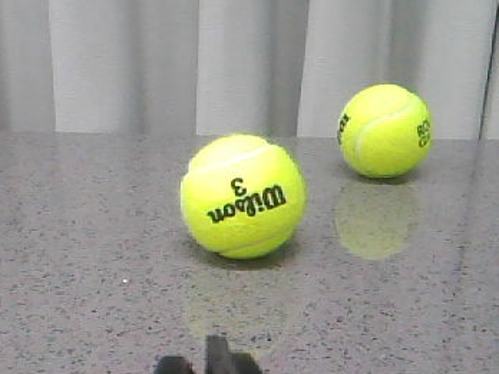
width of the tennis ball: 71 millimetres.
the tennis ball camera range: 373 millimetres.
